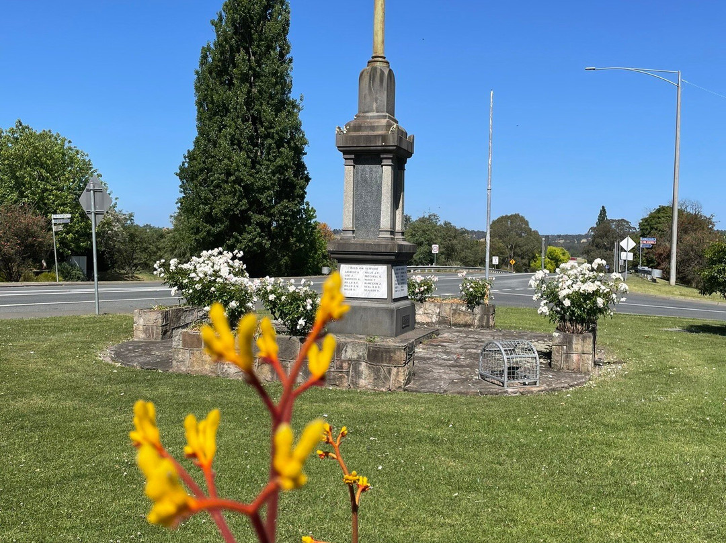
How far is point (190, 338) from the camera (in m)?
9.062
